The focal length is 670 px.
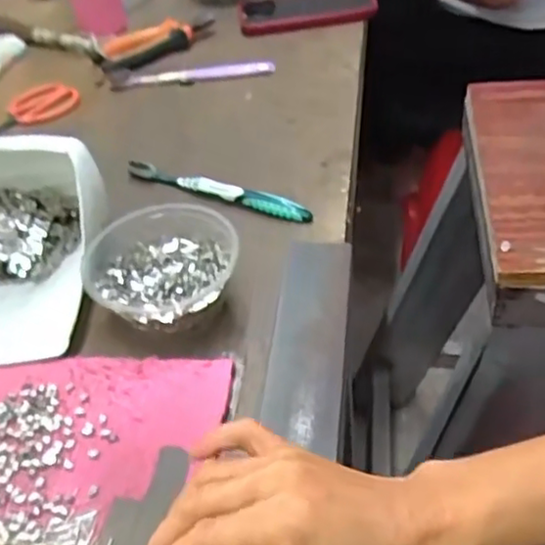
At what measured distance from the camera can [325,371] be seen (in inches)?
16.87

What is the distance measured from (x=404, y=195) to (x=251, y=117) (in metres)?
0.85

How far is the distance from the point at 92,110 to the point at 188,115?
113mm

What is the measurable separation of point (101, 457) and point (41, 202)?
9.49 inches

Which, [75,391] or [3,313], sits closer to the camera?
[75,391]

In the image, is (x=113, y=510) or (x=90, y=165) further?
(x=90, y=165)

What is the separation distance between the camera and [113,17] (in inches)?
33.61

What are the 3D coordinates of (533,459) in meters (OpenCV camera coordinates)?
(0.128, 0.092, 0.329)

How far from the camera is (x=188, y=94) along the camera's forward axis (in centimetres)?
72.2

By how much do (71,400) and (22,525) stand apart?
0.271ft

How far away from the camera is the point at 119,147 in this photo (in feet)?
2.20

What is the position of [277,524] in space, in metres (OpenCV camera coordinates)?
(0.002, 0.107, 0.283)

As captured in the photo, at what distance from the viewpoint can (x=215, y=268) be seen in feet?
1.54

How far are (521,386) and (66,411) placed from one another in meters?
0.40

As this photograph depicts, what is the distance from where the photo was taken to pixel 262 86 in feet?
2.33

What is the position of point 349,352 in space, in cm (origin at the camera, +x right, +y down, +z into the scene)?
(14.5, 15.0, 125.0)

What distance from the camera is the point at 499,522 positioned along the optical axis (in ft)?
1.01

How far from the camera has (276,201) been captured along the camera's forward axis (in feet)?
1.80

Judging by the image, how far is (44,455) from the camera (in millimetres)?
395

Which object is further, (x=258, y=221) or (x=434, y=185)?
(x=434, y=185)

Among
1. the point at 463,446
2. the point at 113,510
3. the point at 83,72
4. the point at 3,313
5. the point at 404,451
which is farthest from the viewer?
the point at 404,451

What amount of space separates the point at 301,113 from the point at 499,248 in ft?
0.79

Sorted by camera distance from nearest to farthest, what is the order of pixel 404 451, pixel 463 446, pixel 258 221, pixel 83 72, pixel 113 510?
pixel 113 510
pixel 258 221
pixel 463 446
pixel 83 72
pixel 404 451
